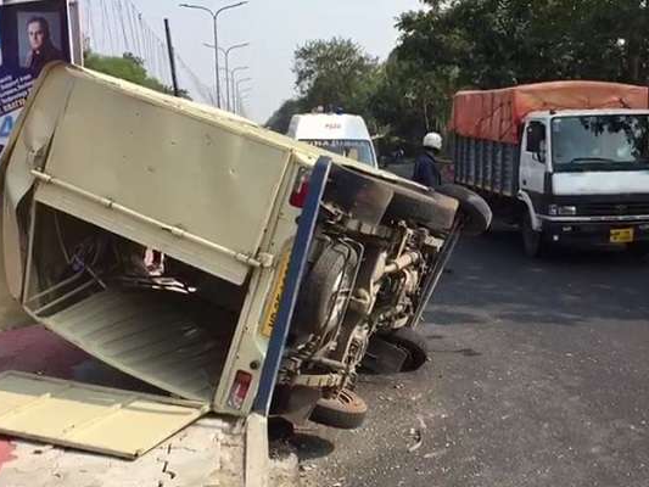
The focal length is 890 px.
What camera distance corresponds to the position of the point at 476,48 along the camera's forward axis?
2883 centimetres

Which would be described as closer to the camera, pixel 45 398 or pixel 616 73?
pixel 45 398

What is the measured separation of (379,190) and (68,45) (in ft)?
13.7

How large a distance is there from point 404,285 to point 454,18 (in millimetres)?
25653

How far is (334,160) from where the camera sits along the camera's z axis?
16.3 ft

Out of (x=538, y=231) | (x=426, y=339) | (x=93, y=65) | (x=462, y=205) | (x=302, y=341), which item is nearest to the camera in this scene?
(x=302, y=341)

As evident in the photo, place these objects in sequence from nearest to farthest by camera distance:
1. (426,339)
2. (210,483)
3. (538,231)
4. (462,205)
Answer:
(210,483)
(462,205)
(426,339)
(538,231)

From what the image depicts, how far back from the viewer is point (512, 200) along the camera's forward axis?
46.3ft

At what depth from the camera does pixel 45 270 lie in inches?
234

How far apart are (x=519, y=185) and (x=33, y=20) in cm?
797

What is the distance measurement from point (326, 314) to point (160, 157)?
4.26ft

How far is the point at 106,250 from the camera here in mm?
6572

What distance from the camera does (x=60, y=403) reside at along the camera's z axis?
16.3 feet

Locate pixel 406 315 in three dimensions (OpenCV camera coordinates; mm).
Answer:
(592, 526, 6448)

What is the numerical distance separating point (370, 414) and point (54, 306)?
2.20m

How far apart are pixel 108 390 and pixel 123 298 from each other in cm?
126

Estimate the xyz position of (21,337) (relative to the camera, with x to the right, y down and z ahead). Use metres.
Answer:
(-2.40, 0.75, 6.92)

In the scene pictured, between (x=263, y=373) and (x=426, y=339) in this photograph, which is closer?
(x=263, y=373)

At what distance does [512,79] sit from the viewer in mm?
27656

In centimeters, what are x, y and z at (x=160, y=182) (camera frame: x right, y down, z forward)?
(-93, -35, 497)

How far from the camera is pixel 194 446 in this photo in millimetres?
4512

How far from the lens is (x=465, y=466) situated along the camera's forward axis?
4887 millimetres

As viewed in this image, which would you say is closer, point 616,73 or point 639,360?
point 639,360
